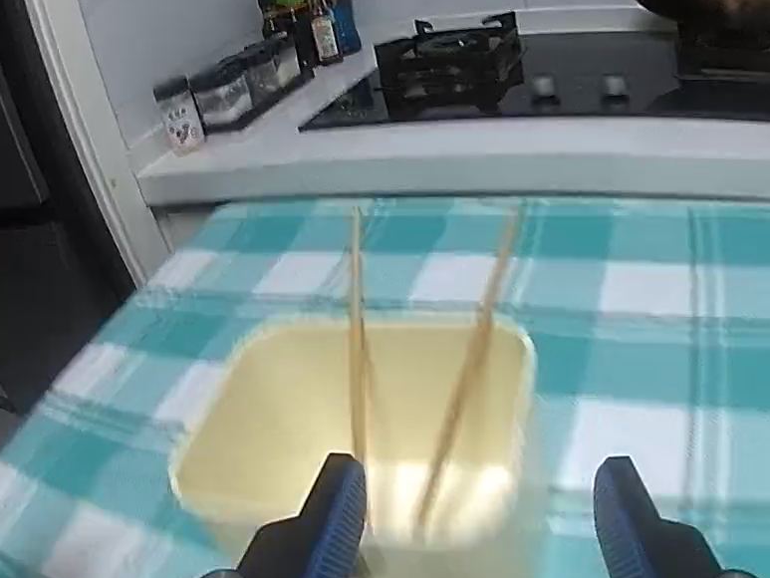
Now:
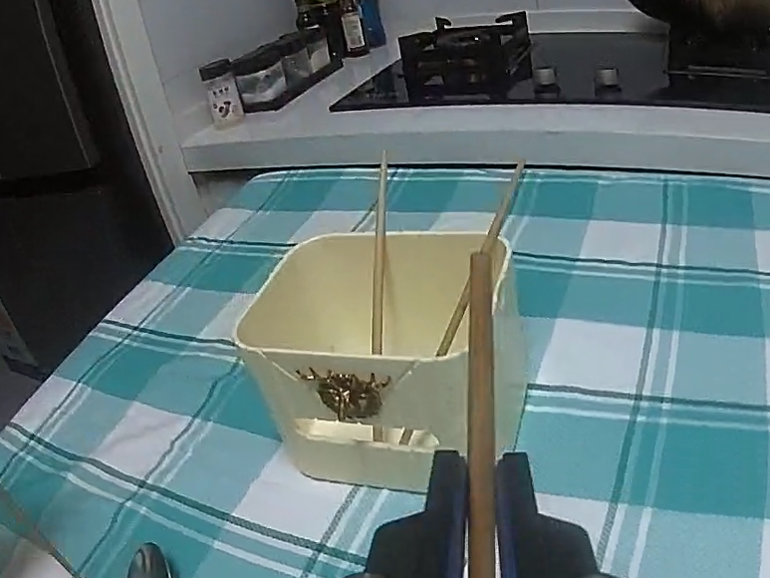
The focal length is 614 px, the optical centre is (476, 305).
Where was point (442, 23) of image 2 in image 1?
[423, 26]
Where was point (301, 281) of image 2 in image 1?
[259, 382]
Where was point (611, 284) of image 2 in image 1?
[640, 350]
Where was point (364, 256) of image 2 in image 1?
[336, 344]
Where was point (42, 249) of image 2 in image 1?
[3, 287]
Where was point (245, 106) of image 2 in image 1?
[206, 127]
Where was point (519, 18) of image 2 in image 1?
[508, 19]
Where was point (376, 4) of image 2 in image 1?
[349, 7]
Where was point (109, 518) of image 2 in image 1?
out of view
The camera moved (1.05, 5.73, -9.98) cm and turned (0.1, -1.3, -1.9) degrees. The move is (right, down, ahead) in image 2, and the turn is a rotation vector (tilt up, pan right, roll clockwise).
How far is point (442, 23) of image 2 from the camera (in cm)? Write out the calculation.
In image 1: (423, 26)
Lens distortion: too large to triangulate
Estimated depth ≈ 104.3 cm
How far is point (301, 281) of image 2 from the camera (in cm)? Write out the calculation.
In image 1: (259, 382)
Lens distortion: too large to triangulate
Estimated depth ≈ 43.0 cm
